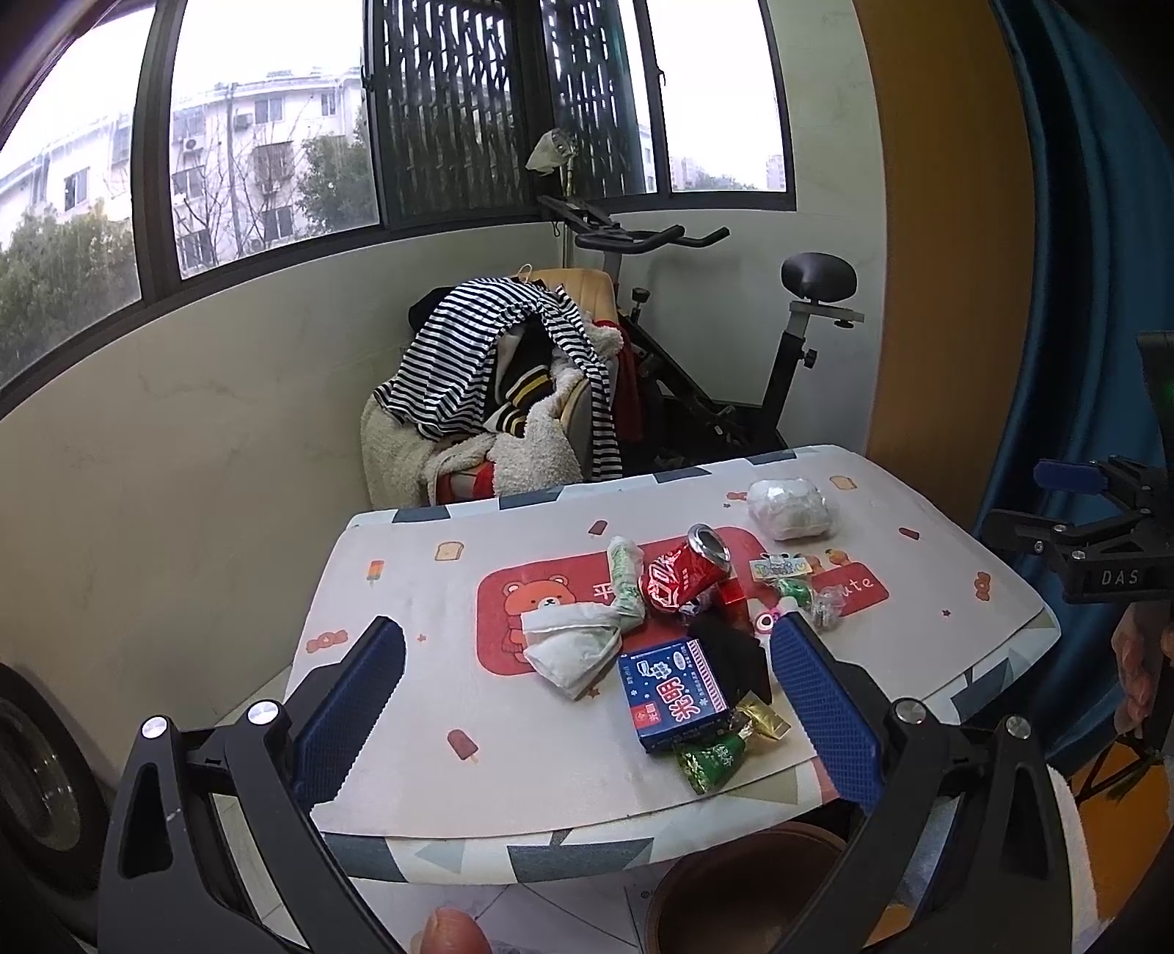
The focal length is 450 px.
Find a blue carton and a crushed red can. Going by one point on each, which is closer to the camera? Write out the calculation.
Blue carton: pixel (670, 687), depth ≈ 36.6 cm
Crushed red can: pixel (687, 571), depth ≈ 49.1 cm
Comparison: 36.6 < 49.1
Closer: blue carton
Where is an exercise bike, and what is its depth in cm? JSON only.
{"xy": [703, 439], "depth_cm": 131.3}
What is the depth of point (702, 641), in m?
0.427
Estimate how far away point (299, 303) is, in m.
0.889
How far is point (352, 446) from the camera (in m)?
1.128
